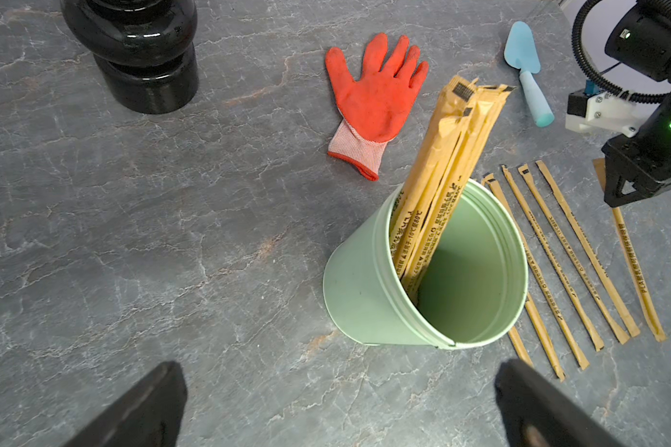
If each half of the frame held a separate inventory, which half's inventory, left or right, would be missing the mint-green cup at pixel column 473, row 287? Left.
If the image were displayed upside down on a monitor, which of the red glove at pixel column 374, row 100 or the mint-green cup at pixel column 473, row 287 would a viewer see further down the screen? The red glove.
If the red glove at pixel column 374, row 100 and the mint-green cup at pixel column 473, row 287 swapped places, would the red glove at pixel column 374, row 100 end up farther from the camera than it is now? No.
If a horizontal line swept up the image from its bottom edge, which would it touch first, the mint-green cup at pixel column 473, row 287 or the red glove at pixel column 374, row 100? The mint-green cup.
